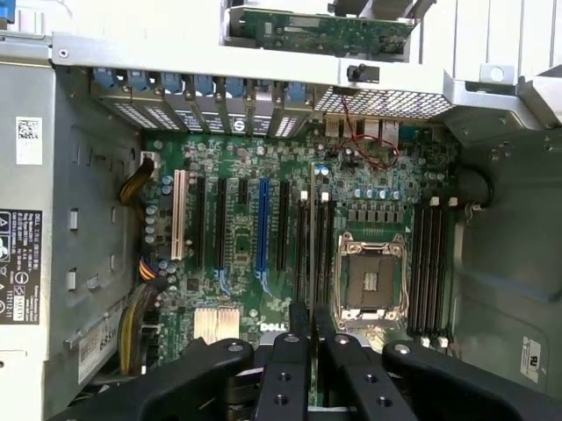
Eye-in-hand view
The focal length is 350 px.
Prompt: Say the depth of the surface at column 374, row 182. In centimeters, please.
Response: About 36 centimeters

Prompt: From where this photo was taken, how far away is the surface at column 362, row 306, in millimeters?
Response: About 365 millimeters

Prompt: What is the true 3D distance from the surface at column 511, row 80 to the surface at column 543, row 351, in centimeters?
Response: About 20 centimeters

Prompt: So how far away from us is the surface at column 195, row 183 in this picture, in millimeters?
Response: About 343 millimeters

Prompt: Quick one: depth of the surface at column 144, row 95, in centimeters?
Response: About 23 centimeters

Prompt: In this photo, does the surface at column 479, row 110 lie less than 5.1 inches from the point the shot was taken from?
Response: No

